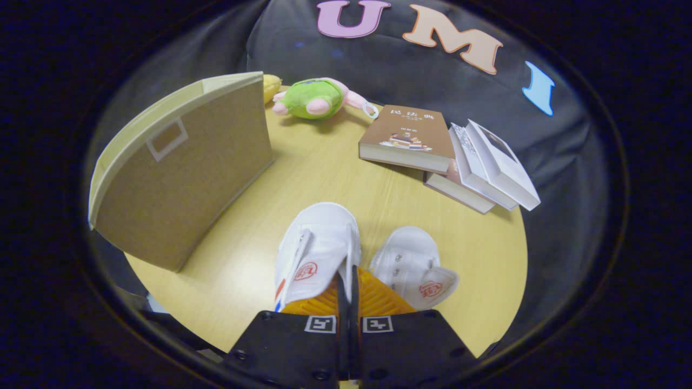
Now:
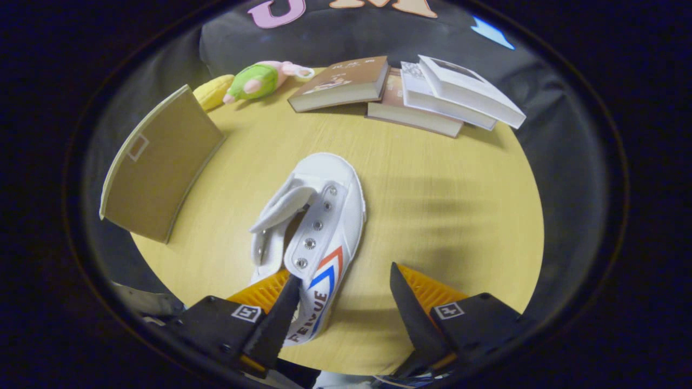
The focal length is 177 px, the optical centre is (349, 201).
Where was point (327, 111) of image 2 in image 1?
[390, 167]
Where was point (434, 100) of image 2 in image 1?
[484, 183]
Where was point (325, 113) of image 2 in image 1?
[389, 169]
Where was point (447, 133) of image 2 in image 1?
[480, 210]
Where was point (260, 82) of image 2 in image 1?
[328, 105]
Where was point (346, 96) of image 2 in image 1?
[418, 162]
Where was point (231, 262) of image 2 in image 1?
hidden
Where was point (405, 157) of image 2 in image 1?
[453, 230]
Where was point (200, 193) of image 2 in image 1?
[234, 223]
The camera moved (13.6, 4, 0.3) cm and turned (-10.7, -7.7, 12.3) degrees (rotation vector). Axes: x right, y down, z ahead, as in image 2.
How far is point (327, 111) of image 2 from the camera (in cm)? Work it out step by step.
In image 1: (390, 167)
Lens distortion: too large to triangulate
Depth by eye ≈ 28.8 cm
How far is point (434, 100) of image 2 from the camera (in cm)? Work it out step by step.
In image 1: (484, 183)
Lens distortion: too large to triangulate
Depth by eye ≈ 20.4 cm
